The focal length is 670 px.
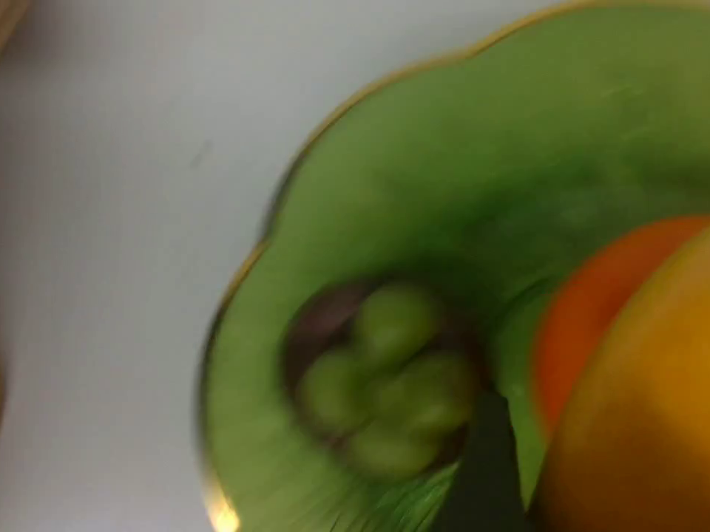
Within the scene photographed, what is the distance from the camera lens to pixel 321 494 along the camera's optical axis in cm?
21.4

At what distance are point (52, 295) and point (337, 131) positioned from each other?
0.455ft

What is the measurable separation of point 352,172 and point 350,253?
2.6cm

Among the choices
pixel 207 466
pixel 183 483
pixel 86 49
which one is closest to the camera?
pixel 207 466

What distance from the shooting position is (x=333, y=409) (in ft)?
0.647

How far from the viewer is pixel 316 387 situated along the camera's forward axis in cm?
19.9

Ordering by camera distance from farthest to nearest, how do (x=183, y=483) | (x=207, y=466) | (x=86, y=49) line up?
(x=86, y=49)
(x=183, y=483)
(x=207, y=466)

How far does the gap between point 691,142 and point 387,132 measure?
0.312 feet

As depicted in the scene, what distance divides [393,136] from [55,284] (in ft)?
0.495

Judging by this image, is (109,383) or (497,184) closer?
(497,184)

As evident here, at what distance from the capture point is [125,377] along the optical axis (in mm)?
259

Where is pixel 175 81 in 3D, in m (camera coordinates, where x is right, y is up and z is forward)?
(-0.072, 0.074, 0.280)

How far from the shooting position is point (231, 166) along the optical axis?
0.265m

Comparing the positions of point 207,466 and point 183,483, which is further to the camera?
point 183,483

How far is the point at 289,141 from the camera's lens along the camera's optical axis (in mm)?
261

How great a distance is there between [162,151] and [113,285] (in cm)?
5.6

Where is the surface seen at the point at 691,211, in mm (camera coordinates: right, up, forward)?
(107, 17, 208)

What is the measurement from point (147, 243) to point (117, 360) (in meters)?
0.046

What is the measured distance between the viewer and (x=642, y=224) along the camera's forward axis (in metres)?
0.211

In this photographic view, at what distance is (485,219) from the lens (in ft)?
0.726

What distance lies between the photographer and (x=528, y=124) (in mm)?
212

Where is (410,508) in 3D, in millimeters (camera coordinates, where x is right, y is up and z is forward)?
(18, -79, 217)
